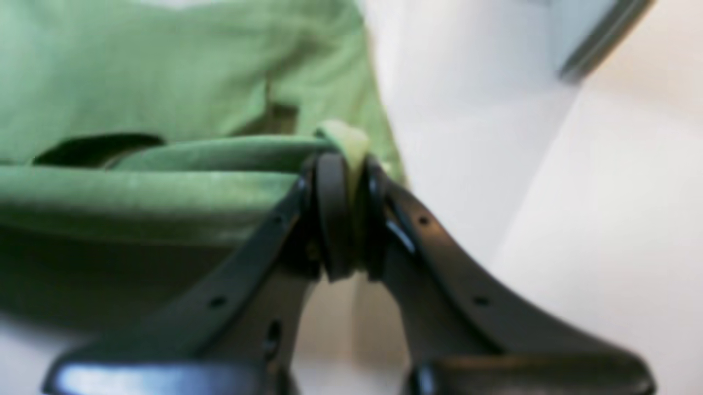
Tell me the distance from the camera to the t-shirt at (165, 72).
About 23.8 cm
